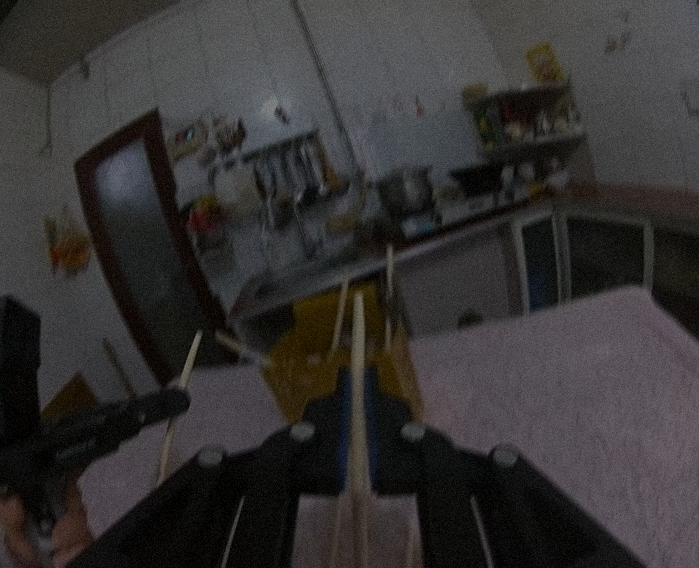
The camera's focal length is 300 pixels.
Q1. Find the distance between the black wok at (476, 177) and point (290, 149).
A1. About 0.91 m.

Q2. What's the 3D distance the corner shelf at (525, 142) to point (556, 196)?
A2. It's about 0.38 m.

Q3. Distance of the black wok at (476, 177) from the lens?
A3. Around 1.28 m.

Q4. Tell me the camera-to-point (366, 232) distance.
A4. I'd say 1.47 m.

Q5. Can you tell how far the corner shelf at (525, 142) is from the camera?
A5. I'd estimate 1.34 m.

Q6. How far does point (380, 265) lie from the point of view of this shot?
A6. Estimated at 1.03 m.

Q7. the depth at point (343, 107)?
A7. About 1.42 m from the camera.

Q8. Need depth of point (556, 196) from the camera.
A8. About 1.21 m from the camera.

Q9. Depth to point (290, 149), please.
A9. Estimated at 1.35 m.

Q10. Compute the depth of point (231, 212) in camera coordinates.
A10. Close to 1.28 m.

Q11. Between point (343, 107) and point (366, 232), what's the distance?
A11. Estimated: 0.71 m.

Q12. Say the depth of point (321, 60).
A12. I'd say 1.32 m.

